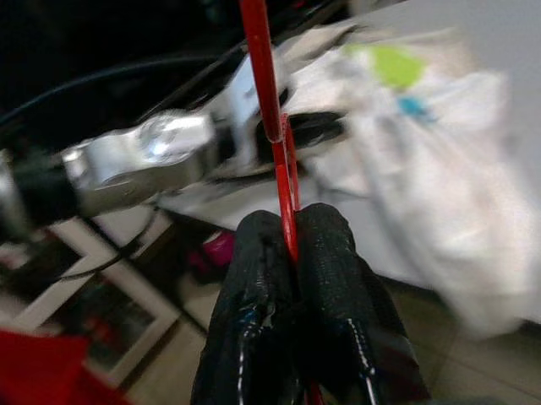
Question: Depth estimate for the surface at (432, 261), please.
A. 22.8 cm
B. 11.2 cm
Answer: A.

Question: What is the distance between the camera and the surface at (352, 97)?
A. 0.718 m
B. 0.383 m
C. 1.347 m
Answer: B.

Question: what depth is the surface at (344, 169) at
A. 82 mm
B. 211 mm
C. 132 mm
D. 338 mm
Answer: D.

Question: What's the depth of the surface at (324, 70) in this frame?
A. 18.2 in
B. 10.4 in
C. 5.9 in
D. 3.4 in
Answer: A.

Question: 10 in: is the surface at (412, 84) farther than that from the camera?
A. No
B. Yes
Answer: B.

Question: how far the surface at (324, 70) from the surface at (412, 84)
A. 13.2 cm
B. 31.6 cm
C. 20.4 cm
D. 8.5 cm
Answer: A.

